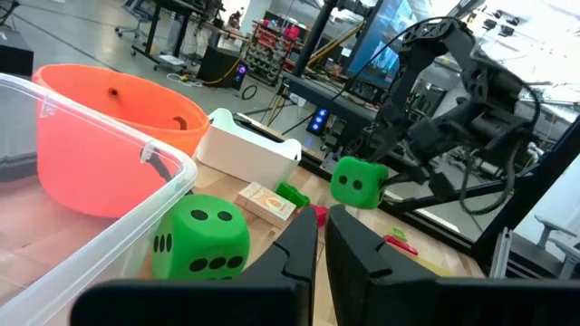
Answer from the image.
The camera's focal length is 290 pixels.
The distance between the lens and pixel (x=397, y=284) is 1.9 inches.
From the viewpoint of this photo, pixel (x=95, y=251) is 5.1 inches away.
Depth comparison of pixel (x=157, y=300) and pixel (x=413, y=177): the farther is pixel (x=413, y=177).
distance from pixel (x=215, y=76) to pixel (x=413, y=177) is roughly 184.6 inches
Measured in 3D, the distance from pixel (x=60, y=172) to pixel (x=397, y=284) is 14.0 inches.
Pixel (x=215, y=76) lies at roughly 185.3 inches from the camera.
Of pixel (x=108, y=19) and pixel (x=60, y=172), the camera is farther from pixel (x=108, y=19).
The direct distance between pixel (x=157, y=300) and pixel (x=108, y=19) works out to 246.9 inches.
